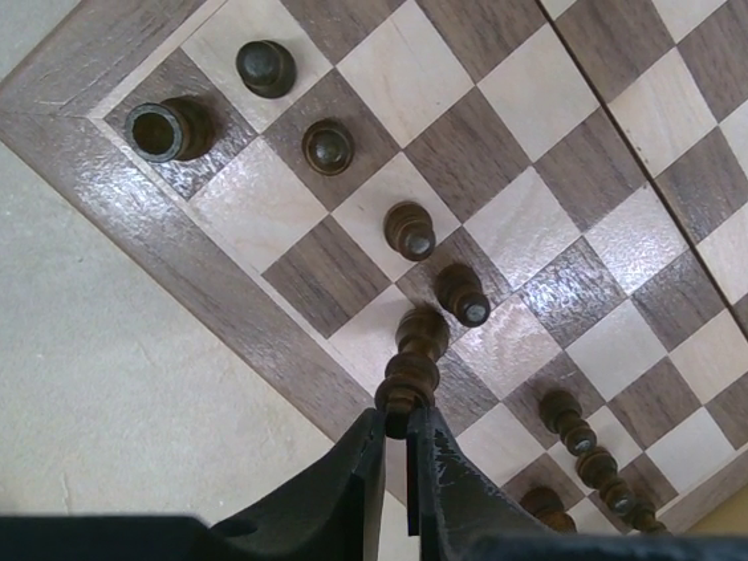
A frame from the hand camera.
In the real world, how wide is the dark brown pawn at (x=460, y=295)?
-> 1.5 cm
